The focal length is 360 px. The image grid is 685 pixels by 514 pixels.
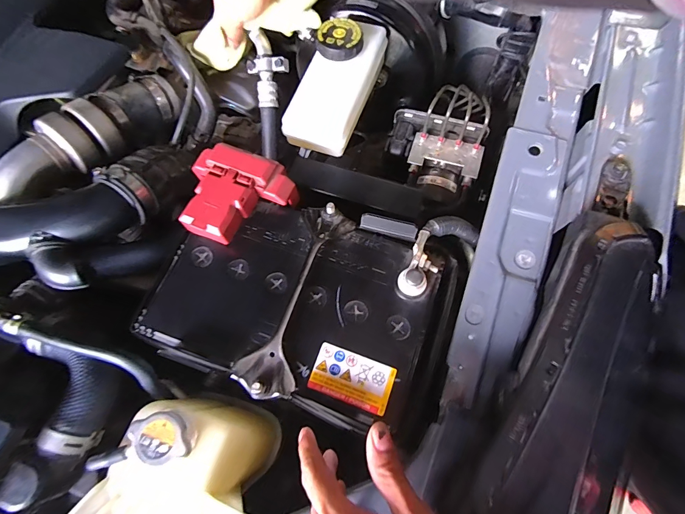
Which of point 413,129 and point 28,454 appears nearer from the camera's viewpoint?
point 28,454

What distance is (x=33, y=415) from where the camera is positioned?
1.172 ft

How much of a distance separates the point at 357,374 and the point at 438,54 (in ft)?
1.531

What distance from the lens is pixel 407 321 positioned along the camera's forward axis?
1.087ft

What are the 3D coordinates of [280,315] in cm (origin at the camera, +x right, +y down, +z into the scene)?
(-5.8, 5.4, 33.5)

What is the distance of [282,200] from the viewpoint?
36.6 centimetres

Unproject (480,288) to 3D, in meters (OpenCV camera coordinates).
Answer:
(0.131, 0.030, 0.342)

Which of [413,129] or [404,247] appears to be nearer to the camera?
[404,247]

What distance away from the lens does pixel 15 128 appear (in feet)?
1.453

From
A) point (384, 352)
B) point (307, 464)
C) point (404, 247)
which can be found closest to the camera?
point (307, 464)

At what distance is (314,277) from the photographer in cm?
34.9

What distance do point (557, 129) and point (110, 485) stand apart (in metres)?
0.559

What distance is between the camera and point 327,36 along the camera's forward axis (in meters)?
0.423

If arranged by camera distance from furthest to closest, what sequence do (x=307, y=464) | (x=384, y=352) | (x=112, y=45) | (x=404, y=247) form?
(x=112, y=45), (x=404, y=247), (x=384, y=352), (x=307, y=464)

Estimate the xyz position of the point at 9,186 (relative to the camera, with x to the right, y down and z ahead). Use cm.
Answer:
(-37.7, -7.9, 40.6)

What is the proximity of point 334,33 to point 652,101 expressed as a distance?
0.342 meters

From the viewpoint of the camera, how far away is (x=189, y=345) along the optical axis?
0.329 meters

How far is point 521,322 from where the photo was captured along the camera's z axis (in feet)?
1.065

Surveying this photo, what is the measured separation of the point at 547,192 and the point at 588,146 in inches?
2.21

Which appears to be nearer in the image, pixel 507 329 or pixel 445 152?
pixel 507 329

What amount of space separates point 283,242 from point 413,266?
132mm

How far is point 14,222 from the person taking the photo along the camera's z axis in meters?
0.373

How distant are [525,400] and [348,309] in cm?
15.8
